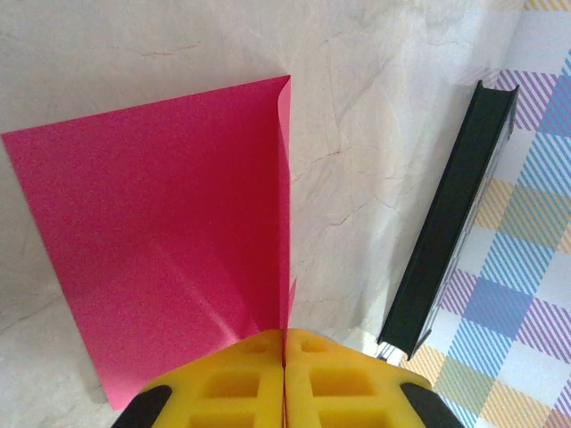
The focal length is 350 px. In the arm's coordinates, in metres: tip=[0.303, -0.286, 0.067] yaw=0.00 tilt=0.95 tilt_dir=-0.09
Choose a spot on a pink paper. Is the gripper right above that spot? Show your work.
Pink paper: at (159, 200)
Going straight down, the gripper lands at: (169, 281)
Offset right in the picture ≈ 0.002 m
Offset up in the picture ≈ 0.029 m
Picture right, in the arm's axes = (cos(yaw), sin(yaw)) = (cos(0.00), sin(0.00)) = (1.000, 0.000)
Picture up, in the arm's axes = (-sin(yaw), cos(yaw)) = (0.000, 1.000)
Move = offset right × picture right + offset up × picture up = 0.002 × (1.000, 0.000) + 0.029 × (0.000, 1.000) = (0.002, 0.029) m
New position = tip + move = (0.303, -0.286) + (0.002, 0.029) = (0.305, -0.257) m
Distance to move = √(0.002² + 0.029²) = 0.029 m
Lined up (within 0.02 m)? 0.029 ≥ 0.02, so no
